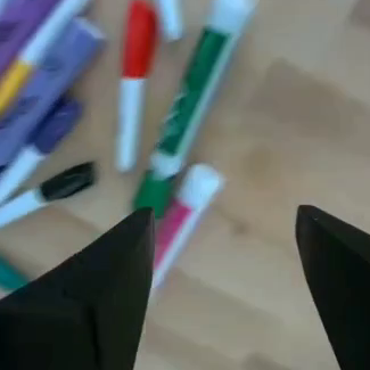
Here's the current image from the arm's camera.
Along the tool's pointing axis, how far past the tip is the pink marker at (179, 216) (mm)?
About 85 mm.
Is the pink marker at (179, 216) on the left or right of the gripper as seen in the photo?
I'm going with left.
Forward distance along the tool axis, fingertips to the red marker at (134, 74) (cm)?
It's 9.3 cm.
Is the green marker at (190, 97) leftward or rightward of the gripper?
Left, as far as I can tell.
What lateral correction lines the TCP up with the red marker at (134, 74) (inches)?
Just about 1.7 in left.
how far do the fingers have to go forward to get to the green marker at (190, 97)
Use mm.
Approximately 83 mm.
